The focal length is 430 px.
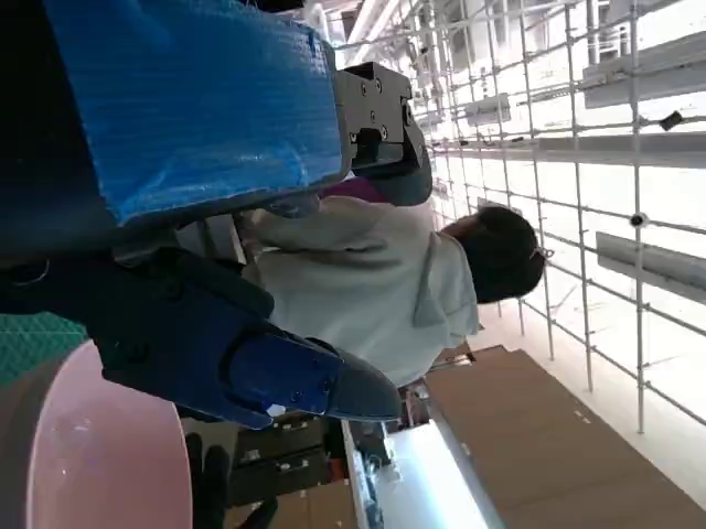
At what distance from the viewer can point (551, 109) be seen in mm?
3697

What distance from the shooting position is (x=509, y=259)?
878 mm

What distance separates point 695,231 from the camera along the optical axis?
108.42 inches

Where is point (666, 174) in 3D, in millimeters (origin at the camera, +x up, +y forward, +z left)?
(621, 2867, -2111)

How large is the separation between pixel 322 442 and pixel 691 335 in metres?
2.739

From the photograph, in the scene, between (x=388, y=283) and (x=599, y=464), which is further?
(x=599, y=464)

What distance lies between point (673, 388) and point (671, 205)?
1351 millimetres

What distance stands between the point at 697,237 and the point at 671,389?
3.859 feet

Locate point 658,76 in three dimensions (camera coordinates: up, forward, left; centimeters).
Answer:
(118.0, 264.6, -189.3)

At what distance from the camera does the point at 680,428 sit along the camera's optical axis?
309.0cm

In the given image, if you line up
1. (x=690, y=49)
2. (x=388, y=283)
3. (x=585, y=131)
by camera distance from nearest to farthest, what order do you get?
(x=388, y=283), (x=690, y=49), (x=585, y=131)

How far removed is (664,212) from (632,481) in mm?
1788

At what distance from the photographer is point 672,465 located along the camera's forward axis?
287.7 centimetres

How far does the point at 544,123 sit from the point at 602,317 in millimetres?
1781

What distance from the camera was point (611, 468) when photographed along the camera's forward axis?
2801mm

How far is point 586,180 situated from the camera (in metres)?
3.583

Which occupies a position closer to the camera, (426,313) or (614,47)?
(426,313)

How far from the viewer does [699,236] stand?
108.34 inches

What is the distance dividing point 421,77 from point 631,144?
3.008 metres

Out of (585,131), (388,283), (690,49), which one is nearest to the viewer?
(388,283)

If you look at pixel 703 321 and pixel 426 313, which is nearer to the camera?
pixel 426 313

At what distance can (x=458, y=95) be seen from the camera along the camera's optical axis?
4979 millimetres

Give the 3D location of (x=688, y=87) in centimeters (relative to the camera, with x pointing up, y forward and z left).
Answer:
(103.6, 246.9, -194.3)
